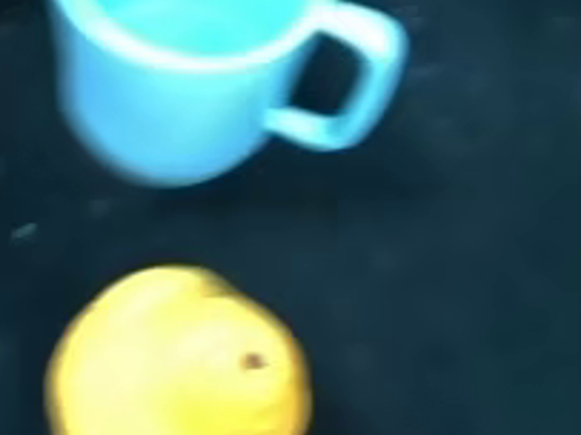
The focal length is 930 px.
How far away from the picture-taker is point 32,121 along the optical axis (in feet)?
1.08

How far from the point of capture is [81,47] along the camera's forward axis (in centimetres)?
26.0

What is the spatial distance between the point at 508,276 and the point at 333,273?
0.06 metres

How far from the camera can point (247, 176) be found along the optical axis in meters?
0.34

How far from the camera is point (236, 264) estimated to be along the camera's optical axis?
0.33m

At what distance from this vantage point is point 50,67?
0.34 metres

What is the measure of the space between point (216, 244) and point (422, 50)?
122 millimetres

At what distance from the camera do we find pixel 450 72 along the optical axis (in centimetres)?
37.6

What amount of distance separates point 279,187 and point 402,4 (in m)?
0.10

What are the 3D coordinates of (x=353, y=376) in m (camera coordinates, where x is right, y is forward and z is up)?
(0.020, 0.318, -0.053)

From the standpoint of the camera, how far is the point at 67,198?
321mm

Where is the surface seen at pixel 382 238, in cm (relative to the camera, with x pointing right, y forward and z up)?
(3.2, 34.1, -0.7)

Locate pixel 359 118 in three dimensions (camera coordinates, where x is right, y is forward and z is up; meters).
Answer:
(0.021, 0.301, 0.032)

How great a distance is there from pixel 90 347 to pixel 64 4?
96mm

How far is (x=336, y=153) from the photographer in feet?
1.15

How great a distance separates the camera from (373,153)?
13.94 inches

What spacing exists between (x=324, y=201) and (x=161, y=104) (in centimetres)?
9.4

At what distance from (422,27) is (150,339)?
0.645 feet
